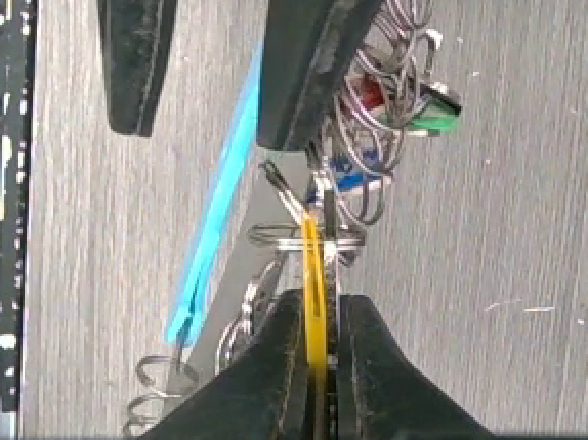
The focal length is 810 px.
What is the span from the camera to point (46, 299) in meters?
0.409

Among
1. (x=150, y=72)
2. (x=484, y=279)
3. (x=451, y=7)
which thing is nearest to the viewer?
(x=150, y=72)

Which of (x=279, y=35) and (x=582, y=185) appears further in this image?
(x=582, y=185)

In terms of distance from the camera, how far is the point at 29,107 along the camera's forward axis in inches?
15.48

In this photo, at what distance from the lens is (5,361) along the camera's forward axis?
413 millimetres

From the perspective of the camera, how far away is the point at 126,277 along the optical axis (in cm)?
41.0

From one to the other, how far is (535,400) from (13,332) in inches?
10.91

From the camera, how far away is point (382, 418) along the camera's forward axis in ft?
0.283

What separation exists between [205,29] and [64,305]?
6.09 inches

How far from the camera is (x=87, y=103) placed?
15.49 inches

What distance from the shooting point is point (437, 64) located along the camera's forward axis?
1.308ft

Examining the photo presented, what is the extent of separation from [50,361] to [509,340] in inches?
9.43

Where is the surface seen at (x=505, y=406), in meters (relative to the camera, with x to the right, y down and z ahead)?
(0.115, 0.102, 0.434)

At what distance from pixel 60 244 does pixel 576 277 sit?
268 millimetres

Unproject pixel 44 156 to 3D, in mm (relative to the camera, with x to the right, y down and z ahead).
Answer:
(-121, -31, 397)

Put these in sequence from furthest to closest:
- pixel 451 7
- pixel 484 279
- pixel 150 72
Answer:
pixel 484 279
pixel 451 7
pixel 150 72

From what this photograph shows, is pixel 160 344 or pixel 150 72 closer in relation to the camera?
pixel 150 72

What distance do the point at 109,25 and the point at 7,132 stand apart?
0.307 meters

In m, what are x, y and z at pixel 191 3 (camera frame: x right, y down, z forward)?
(-0.049, -0.104, 0.388)

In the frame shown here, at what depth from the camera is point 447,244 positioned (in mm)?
416

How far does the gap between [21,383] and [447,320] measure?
0.729ft

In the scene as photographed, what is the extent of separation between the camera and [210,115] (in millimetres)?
398

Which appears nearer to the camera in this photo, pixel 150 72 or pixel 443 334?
pixel 150 72
